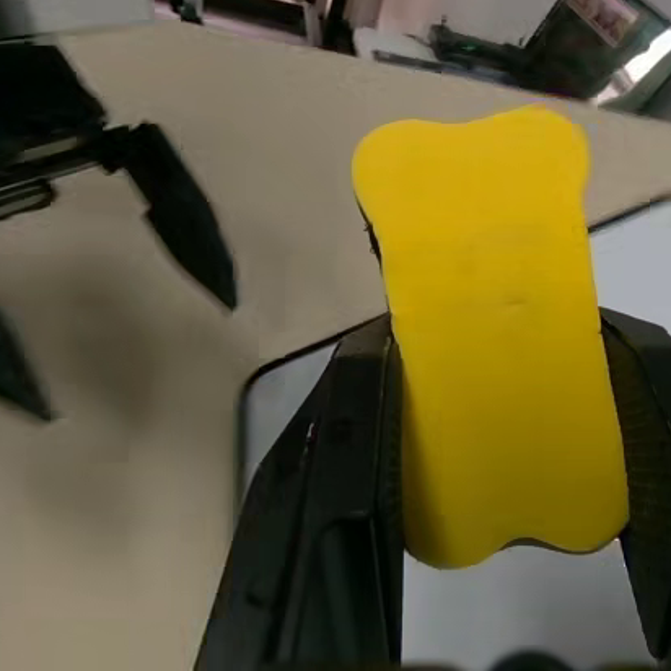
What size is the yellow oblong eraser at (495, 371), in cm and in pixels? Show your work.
Physical size ≈ 5.6 cm
Edges: (465, 124), (516, 541)
Size in the image = √((516 - 465)² + (541 - 124)²) = 420 px
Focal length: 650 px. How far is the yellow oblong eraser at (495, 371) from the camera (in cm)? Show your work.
Distance from the camera = focal length · physical size / size in the image = 650 · 5.6 / 420 = 8.7 cm
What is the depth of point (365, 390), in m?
0.074
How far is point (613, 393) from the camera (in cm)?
8.5
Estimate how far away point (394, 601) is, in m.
0.066
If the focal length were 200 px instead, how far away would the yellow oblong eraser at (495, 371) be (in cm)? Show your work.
Distance from the camera = focal length · physical size / size in the image = 200 · 5.6 / 420 = 2.7 cm
